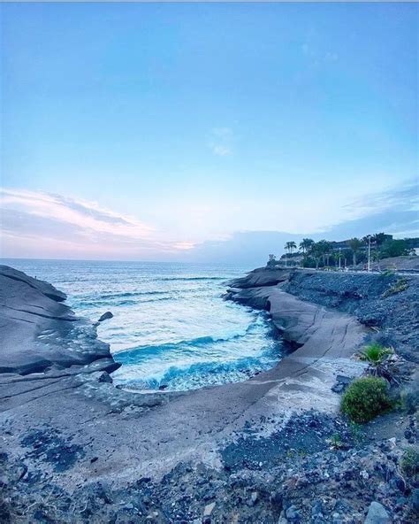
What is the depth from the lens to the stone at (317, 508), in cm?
560.2
